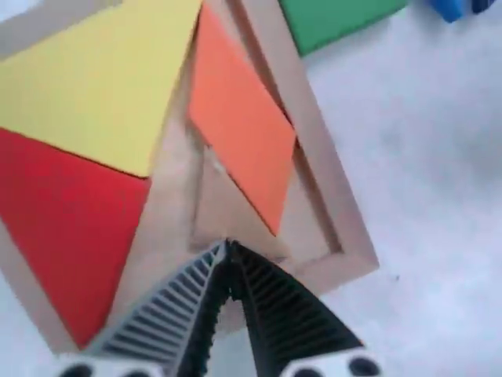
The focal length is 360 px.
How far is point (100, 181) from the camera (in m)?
0.107
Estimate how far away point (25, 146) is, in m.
0.104
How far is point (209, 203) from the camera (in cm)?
11.4
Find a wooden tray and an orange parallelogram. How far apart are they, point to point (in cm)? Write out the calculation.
Wooden tray: pixel (318, 161), depth ~ 11.1 cm
Orange parallelogram: pixel (240, 129), depth ~ 10.8 cm
Offset across the image ~ 2.6 cm
Depth offset = 11.1 - 10.8 = 0.3 cm
Total distance = sqrt(offset across the image**2 + depth offset**2) = sqrt(2.6**2 + 0.3**2) = 2.6 cm
